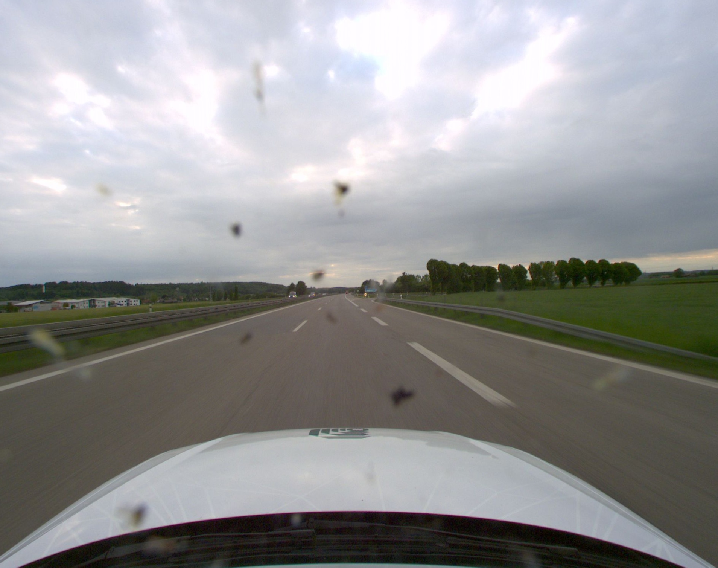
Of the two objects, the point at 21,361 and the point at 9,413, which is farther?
the point at 21,361

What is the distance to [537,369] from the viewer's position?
722 centimetres

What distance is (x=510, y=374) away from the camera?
674cm

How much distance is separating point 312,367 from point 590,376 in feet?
16.4

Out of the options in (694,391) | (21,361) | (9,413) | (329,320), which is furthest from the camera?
(329,320)

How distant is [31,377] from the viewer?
6.64 metres

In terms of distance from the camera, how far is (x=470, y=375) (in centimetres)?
669

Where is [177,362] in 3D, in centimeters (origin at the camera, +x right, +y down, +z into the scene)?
(-419, 177, 807)

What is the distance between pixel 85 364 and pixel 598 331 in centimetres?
1255

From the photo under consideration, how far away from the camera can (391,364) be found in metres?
7.75

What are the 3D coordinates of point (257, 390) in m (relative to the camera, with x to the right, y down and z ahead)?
(-1.61, 1.65, 5.61)

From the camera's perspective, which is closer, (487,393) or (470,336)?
(487,393)

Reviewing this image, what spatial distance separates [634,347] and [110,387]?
35.3 ft

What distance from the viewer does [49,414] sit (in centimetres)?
447

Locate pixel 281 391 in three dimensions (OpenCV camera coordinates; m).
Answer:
(-1.24, 1.67, 5.67)

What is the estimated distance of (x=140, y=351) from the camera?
9665 mm

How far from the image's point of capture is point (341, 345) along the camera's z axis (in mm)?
10418

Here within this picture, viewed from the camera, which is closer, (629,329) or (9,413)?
(9,413)

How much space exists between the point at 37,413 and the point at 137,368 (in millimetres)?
2896

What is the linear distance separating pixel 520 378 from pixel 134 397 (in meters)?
6.20

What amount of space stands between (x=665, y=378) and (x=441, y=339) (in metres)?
5.91

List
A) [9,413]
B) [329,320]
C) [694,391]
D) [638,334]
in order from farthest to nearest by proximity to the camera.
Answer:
[329,320]
[638,334]
[694,391]
[9,413]

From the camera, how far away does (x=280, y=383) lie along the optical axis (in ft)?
20.3
